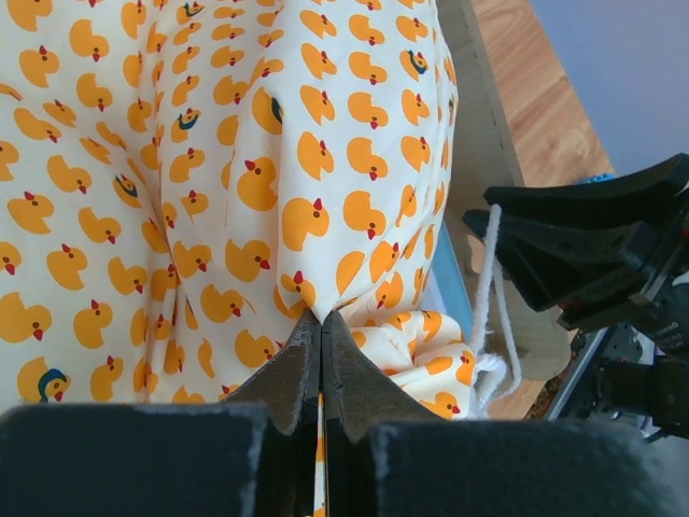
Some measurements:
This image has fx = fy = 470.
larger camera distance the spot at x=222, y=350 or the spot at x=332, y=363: The spot at x=222, y=350.
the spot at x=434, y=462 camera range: 3.2 cm.
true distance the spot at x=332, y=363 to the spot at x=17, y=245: 11.7 cm.
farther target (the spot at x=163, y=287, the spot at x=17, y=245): The spot at x=163, y=287.
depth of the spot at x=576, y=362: 61.4 cm.
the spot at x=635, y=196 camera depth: 24.8 cm.
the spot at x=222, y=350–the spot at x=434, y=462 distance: 15.8 cm.
